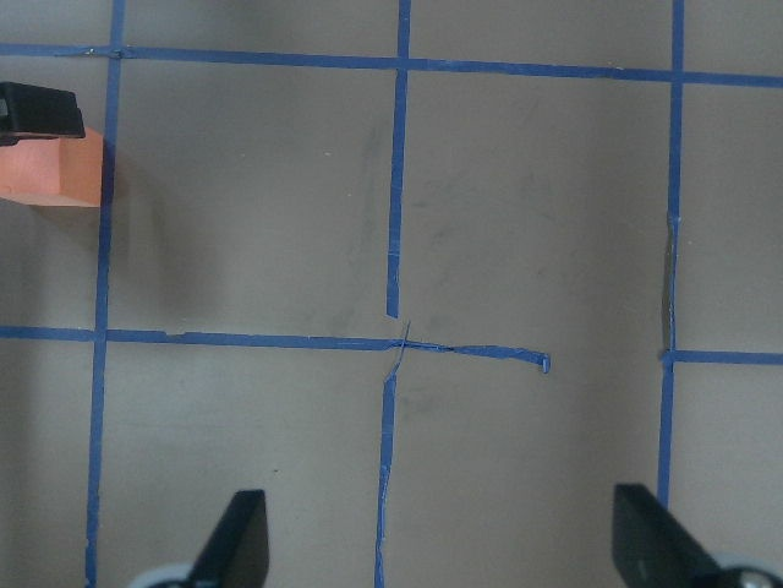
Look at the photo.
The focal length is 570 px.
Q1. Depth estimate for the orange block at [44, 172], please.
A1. The distance from the camera to the orange block at [44, 172] comes out to 418 millimetres.

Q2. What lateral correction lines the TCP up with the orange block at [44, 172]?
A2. The left-right offset of the orange block at [44, 172] with respect to the end effector is 272 millimetres to the left.

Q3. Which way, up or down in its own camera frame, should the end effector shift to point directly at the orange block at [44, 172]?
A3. Judging by the wrist camera, the tool tip reaches alignment with the orange block at [44, 172] by moving up.

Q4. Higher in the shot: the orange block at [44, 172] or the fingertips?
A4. The orange block at [44, 172] is higher in the shot.

